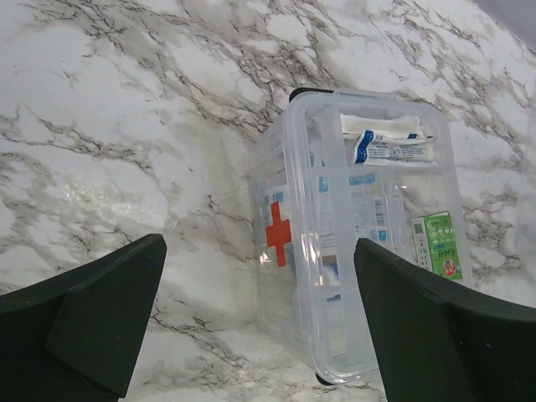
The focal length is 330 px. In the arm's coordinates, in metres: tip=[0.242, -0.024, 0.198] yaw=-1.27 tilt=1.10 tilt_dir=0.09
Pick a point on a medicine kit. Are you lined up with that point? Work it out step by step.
Medicine kit: at (353, 165)
Going straight down, the gripper lands at: (192, 256)
Error right in the picture ≈ 0.110 m
Error up in the picture ≈ 0.073 m
Picture right, in the arm's axes = (cos(yaw), sin(yaw)) = (cos(-1.27), sin(-1.27)) = (0.296, -0.955)
Picture up, in the arm's axes = (-sin(yaw), cos(yaw)) = (0.955, 0.296)
Move = error right × picture right + error up × picture up = 0.110 × (0.296, -0.955) + 0.073 × (0.955, 0.296) = (0.102, -0.083) m
Goal = tip + move = (0.242, -0.024) + (0.102, -0.083) = (0.344, -0.107) m
Length of the move = √(0.102² + (-0.083)²) = 0.132 m
Lined up (within 0.02 m)? 0.132 ≥ 0.02, so no
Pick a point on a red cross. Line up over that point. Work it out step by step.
Red cross: at (278, 234)
Going straight down, the gripper lands at: (192, 256)
Error right in the picture ≈ 0.063 m
Error up in the picture ≈ 0.019 m
Picture right, in the arm's axes = (cos(yaw), sin(yaw)) = (cos(-1.27), sin(-1.27)) = (0.296, -0.955)
Picture up, in the arm's axes = (-sin(yaw), cos(yaw)) = (0.955, 0.296)
Move = error right × picture right + error up × picture up = 0.063 × (0.296, -0.955) + 0.019 × (0.955, 0.296) = (0.037, -0.055) m
Goal = tip + move = (0.242, -0.024) + (0.037, -0.055) = (0.279, -0.079) m
Length of the move = √(0.037² + (-0.055)²) = 0.066 m
Lined up to begin with (within 0.02 m)? 0.066 ≥ 0.02, so no
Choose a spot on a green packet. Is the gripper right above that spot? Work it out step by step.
Green packet: at (434, 238)
Going straight down, the gripper lands at: (192, 256)
Error right in the picture ≈ 0.181 m
Error up in the picture ≈ 0.013 m
Picture right, in the arm's axes = (cos(yaw), sin(yaw)) = (cos(-1.27), sin(-1.27)) = (0.296, -0.955)
Picture up, in the arm's axes = (-sin(yaw), cos(yaw)) = (0.955, 0.296)
Move = error right × picture right + error up × picture up = 0.181 × (0.296, -0.955) + 0.013 × (0.955, 0.296) = (0.066, -0.169) m
Goal = tip + move = (0.242, -0.024) + (0.066, -0.169) = (0.308, -0.193) m
Length of the move = √(0.066² + (-0.169)²) = 0.181 m
Lined up (within 0.02 m)? 0.181 ≥ 0.02, so no
